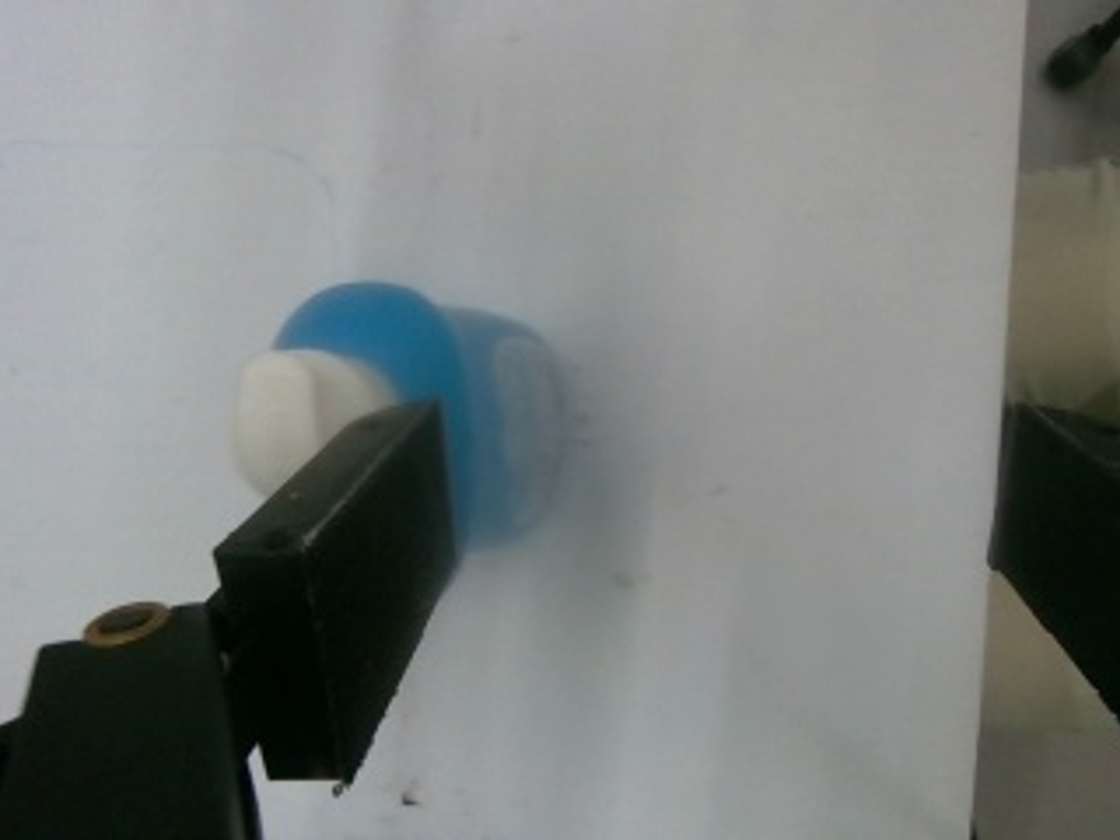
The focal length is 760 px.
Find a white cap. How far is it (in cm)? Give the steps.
Pixel: (309, 390)
Edge pixels: (234, 446), (350, 362)
Apparent size = sqrt((350 - 234)^2 + (446 - 362)^2) = 143 px
Physical size ≈ 2.7 cm
Distance = focal length * physical size / apparent size = 760 * 2.7 / 143 = 14.3 cm
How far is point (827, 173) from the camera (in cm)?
33.1
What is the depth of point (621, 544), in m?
0.34
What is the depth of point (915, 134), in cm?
32.9
